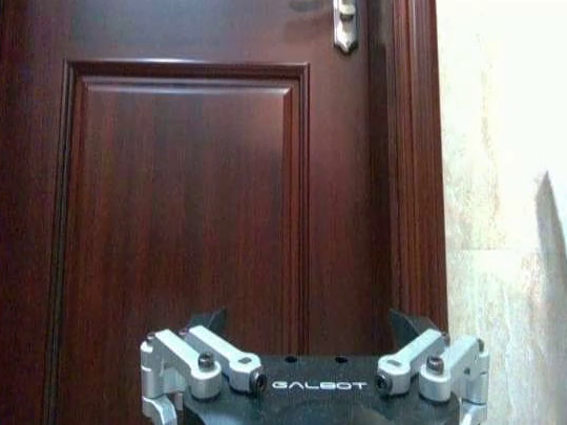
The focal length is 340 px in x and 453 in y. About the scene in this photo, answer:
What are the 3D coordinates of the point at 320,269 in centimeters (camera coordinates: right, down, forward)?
(6.6, 7.3, 60.0)

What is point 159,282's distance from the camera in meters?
0.598

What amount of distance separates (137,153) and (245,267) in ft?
0.801

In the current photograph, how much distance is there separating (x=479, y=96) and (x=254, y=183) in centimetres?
38.3

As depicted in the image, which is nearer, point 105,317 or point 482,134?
point 482,134

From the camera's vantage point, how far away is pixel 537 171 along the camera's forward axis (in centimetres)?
52.0

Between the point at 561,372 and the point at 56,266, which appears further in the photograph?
the point at 56,266

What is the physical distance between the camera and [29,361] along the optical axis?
580mm

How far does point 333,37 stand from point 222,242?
1.146 ft

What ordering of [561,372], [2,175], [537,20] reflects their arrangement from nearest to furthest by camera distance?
[561,372] → [537,20] → [2,175]

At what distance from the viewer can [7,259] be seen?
1.926 feet

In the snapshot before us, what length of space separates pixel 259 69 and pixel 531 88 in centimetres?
45.3

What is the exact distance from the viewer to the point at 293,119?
2.031ft

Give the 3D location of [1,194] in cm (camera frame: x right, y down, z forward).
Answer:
(-48.1, -2.3, 59.3)

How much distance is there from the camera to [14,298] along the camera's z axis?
0.584 m

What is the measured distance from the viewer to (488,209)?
514mm

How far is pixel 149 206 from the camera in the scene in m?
0.605

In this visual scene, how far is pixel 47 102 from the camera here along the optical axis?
1.996 ft

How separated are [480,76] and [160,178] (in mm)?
550

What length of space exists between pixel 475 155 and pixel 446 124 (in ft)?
0.187

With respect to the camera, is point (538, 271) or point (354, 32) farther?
point (354, 32)

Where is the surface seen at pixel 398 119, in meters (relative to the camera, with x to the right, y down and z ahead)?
(0.178, -0.109, 0.521)

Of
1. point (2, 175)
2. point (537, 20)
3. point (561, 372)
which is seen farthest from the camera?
point (2, 175)
